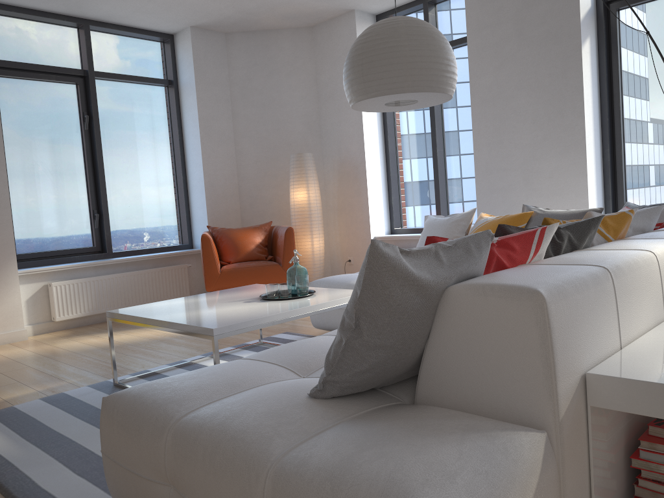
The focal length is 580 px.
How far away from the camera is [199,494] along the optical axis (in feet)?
4.57

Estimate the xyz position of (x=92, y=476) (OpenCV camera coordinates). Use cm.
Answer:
(-89, 84, 213)

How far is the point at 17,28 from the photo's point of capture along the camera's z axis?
17.7 ft

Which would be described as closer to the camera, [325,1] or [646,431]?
[646,431]

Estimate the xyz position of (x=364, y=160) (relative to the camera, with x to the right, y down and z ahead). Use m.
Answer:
(0.35, -0.95, 6.15)

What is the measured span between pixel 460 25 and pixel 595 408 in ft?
16.7

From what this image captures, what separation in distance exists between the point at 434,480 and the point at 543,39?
14.7 ft

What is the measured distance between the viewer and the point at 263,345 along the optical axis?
4.05 m

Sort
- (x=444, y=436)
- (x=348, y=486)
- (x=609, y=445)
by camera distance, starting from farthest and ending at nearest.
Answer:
(x=609, y=445), (x=444, y=436), (x=348, y=486)

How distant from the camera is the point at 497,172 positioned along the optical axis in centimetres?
509

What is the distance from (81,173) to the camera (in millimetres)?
5806

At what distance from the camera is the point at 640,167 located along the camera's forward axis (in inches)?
185

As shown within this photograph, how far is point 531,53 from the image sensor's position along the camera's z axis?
4.77 metres

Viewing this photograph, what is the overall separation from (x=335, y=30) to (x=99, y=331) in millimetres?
3927

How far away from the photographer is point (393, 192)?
6.40 meters

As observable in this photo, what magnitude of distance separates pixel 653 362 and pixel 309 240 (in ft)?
15.9

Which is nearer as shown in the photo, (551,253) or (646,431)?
(646,431)

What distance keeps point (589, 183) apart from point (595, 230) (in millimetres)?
2696

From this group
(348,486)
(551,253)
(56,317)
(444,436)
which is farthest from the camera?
(56,317)

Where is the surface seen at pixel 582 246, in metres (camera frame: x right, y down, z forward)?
(0.92, -0.01, 2.11)

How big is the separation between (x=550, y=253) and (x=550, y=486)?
98 centimetres

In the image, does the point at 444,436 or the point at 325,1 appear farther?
the point at 325,1

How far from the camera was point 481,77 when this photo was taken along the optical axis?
5.10m
